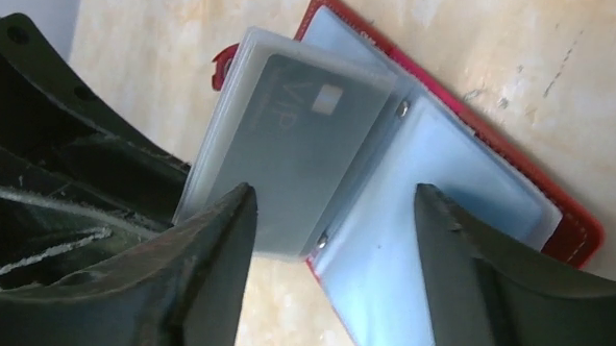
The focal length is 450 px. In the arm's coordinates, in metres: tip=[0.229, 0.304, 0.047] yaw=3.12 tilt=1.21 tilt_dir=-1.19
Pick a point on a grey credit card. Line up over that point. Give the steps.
Grey credit card: pixel (293, 137)
Spot straight below the gripper: (391, 193)
Error right in the picture ≈ -0.016 m
Error up in the picture ≈ 0.019 m
Picture right, in the arm's axes = (cos(yaw), sin(yaw)) = (cos(3.12), sin(3.12)) = (-1.000, 0.022)
Picture up, in the arm's axes = (-sin(yaw), cos(yaw)) = (-0.022, -1.000)
Move = error right · picture right + error up · picture up = -0.016 · (-1.000, 0.022) + 0.019 · (-0.022, -1.000) = (0.016, -0.019) m
Goal = tip + move = (0.229, 0.304) + (0.016, -0.019) = (0.245, 0.285) m
Distance to move = √(0.016² + (-0.019)²) = 0.025 m
Lined up before the move (within 0.02 m)? 0.025 ≥ 0.02, so no
